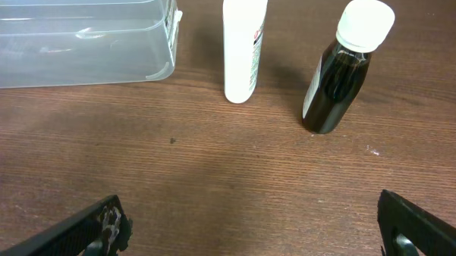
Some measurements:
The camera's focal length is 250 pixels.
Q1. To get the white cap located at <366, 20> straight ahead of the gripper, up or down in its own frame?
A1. Up.

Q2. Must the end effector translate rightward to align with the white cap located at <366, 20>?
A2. Yes.

